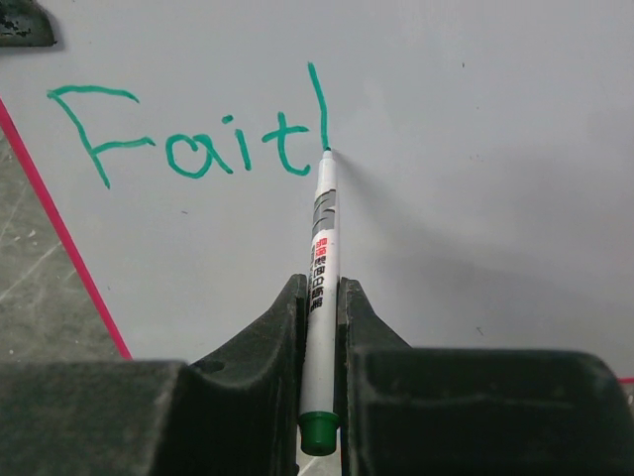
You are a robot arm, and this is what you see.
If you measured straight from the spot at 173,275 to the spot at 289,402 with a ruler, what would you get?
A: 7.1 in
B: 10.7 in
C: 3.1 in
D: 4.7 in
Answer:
A: 7.1 in
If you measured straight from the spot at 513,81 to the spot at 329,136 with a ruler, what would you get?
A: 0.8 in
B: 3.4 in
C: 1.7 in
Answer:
B: 3.4 in
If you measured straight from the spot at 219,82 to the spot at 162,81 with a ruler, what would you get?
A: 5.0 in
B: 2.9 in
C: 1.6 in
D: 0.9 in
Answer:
D: 0.9 in
